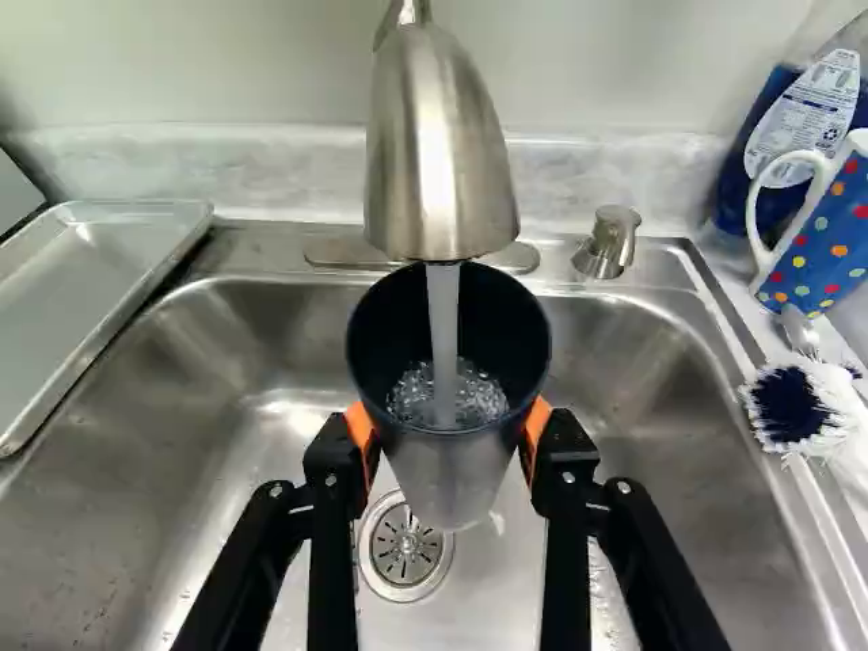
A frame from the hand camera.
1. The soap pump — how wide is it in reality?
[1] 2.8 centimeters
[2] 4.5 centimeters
[2] 4.5 centimeters
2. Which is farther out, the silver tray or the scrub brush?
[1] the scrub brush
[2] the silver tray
[2] the silver tray
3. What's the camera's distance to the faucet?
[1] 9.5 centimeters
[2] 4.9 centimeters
[1] 9.5 centimeters
